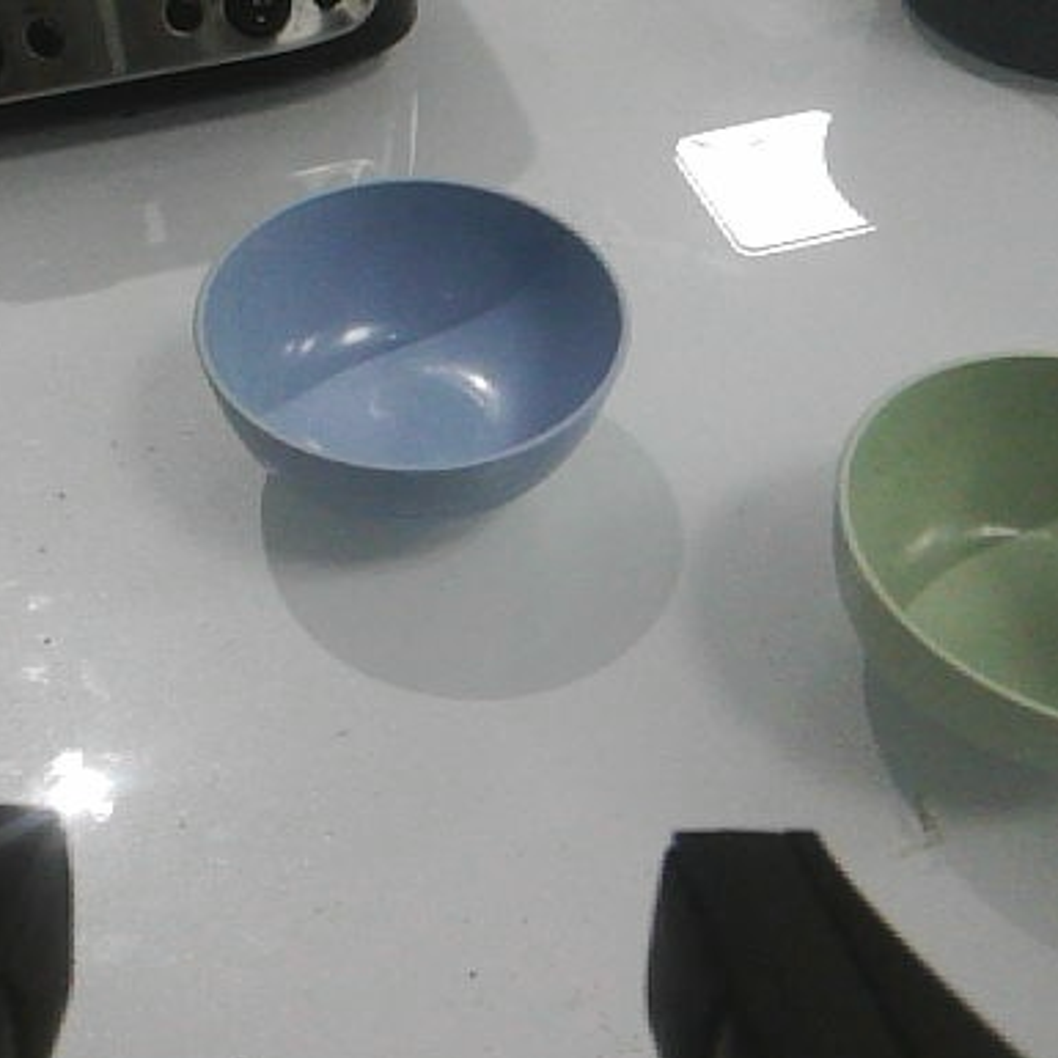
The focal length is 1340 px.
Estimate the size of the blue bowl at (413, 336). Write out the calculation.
True span: about 13.0 cm
Edge pixels: (199, 347), (622, 347)
Apparent span = 622 - 199 = 423 px
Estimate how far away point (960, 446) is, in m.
0.404
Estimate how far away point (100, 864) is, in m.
0.369
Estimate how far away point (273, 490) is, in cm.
45.2
